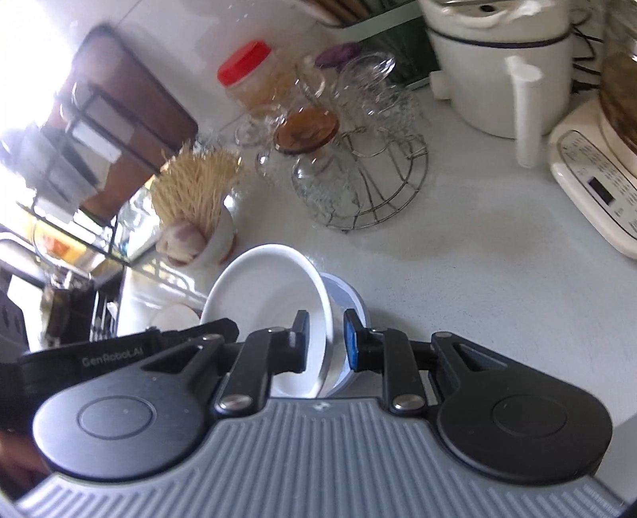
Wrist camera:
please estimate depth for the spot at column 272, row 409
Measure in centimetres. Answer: The depth is 5.3 cm.
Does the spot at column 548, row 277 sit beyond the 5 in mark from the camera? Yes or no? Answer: Yes.
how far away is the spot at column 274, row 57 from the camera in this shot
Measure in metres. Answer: Looks like 0.365 m.
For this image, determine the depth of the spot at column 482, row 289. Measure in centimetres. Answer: Around 24.0 cm.
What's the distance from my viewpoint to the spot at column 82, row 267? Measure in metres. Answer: Roughly 0.768 m from the viewpoint.
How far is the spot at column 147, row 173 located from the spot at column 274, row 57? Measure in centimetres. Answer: Around 30.9 cm.
